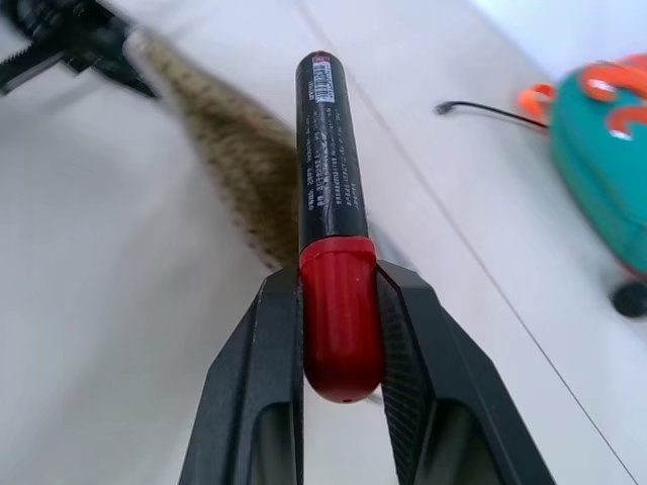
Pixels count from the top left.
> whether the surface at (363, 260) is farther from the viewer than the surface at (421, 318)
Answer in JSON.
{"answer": true}
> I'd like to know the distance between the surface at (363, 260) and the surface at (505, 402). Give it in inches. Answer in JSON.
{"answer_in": 1.7}
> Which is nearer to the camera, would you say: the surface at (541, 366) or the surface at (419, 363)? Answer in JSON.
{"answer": "surface at (419, 363)"}
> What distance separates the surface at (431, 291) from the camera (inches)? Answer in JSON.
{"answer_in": 3.1}
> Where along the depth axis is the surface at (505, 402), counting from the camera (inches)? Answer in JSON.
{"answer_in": 2.4}
